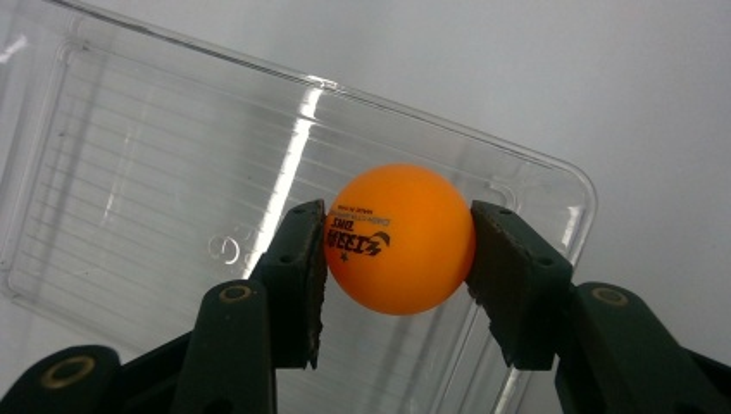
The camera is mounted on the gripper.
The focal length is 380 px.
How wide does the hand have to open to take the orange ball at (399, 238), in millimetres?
34
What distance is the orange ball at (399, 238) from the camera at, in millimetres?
74
